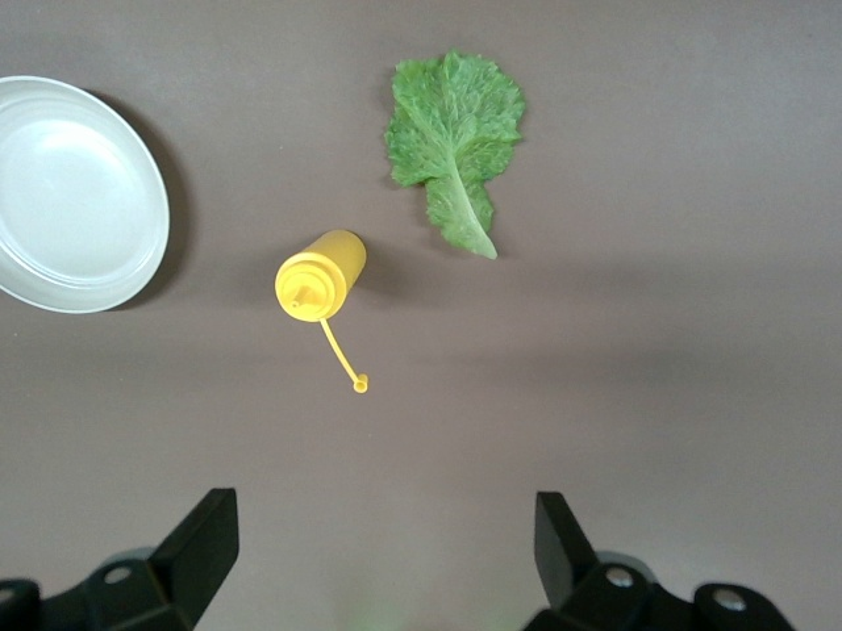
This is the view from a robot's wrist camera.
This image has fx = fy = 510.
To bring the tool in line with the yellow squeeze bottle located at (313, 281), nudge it left.
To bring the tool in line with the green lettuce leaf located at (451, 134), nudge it right.
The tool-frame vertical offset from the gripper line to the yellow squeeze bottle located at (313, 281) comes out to 6.3 cm up.
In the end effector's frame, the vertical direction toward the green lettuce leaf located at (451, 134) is up.
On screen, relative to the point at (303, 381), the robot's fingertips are lower.
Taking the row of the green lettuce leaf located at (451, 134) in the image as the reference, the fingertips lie below it.
